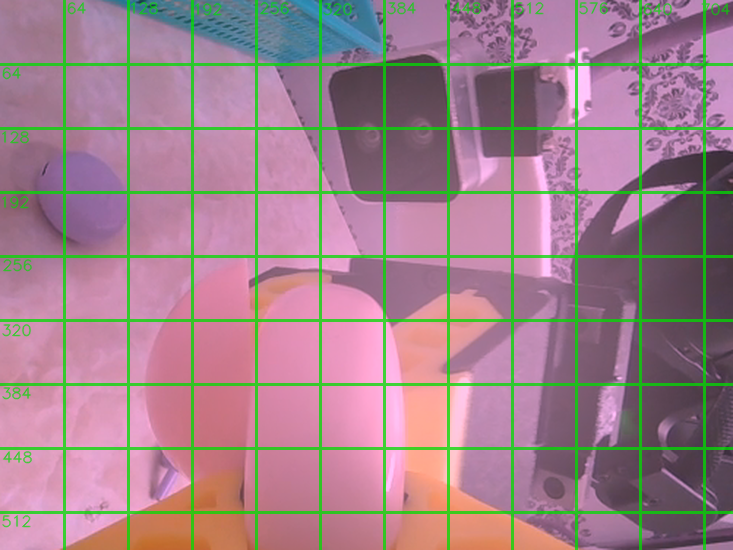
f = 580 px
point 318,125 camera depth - 69.5 cm
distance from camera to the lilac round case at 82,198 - 28.0 cm
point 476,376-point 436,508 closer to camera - Point 436,508
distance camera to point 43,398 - 24.5 cm
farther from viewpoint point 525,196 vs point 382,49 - Point 382,49
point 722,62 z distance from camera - 57.8 cm
